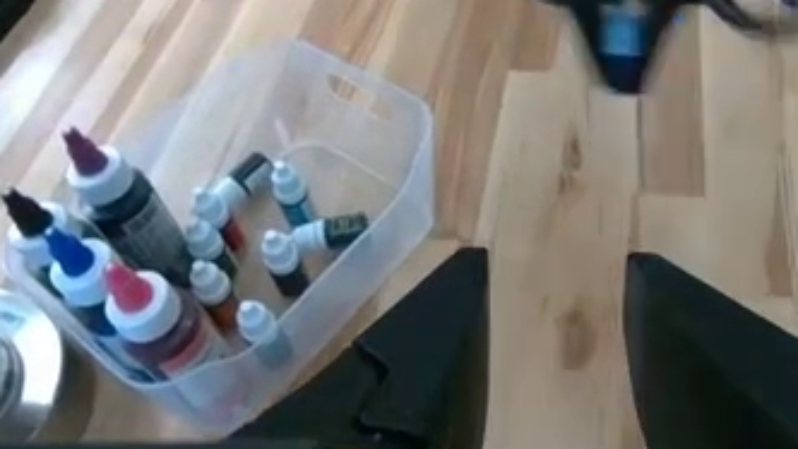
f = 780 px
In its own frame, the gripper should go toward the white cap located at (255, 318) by 0.13 m to the left and 0.15 m down.
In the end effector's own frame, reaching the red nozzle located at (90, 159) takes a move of 0.21 m to the left, 0.07 m down and 0.25 m forward.
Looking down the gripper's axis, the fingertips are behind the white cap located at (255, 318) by 0.24 m.
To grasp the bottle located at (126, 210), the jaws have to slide left.
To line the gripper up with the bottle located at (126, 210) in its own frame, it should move 0.20 m to the left and 0.10 m down.
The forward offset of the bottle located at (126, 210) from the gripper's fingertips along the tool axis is 0.25 m.
